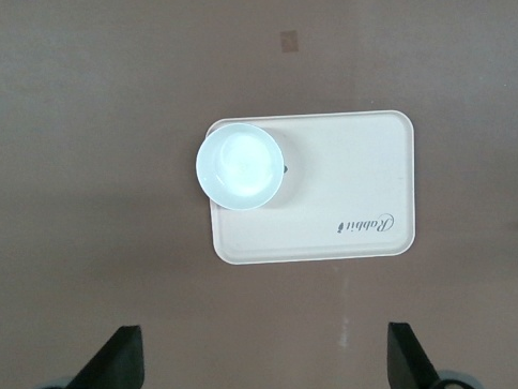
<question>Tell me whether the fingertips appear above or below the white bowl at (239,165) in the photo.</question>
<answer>The fingertips appear below the white bowl at (239,165) in the photo.</answer>
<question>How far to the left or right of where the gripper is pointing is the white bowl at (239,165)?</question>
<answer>For the white bowl at (239,165): 6.9 cm to the left.</answer>
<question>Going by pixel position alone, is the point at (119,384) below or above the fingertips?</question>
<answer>In the shot, the point at (119,384) is below the fingertips.</answer>
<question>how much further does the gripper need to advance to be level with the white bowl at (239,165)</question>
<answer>44.2 cm from the fingertips.</answer>
